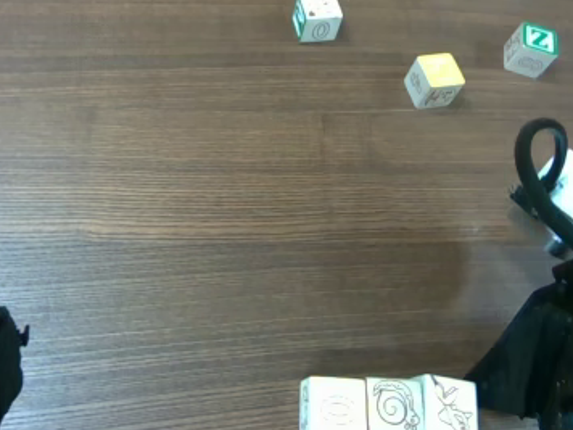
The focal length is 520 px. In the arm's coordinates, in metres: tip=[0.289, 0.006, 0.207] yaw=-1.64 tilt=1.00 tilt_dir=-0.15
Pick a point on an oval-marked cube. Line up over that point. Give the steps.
Oval-marked cube: pixel (531, 45)
Going straight down, the gripper lands at: (219, 417)
Offset right in the picture ≈ 0.235 m
Offset up in the picture ≈ 0.272 m
Picture right, in the arm's axes = (cos(yaw), sin(yaw)) = (cos(-1.64), sin(-1.64)) = (-0.069, -0.998)
Picture up, in the arm's axes = (-sin(yaw), cos(yaw)) = (0.998, -0.069)
Move = offset right × picture right + offset up × picture up = 0.235 × (-0.069, -0.998) + 0.272 × (0.998, -0.069) = (0.255, -0.253) m
New position = tip + move = (0.289, 0.006) + (0.255, -0.253) = (0.544, -0.247) m
Length of the move = √(0.255² + (-0.253)²) = 0.359 m
Lined up before moving (within 0.02 m)? 0.359 ≥ 0.02, so no
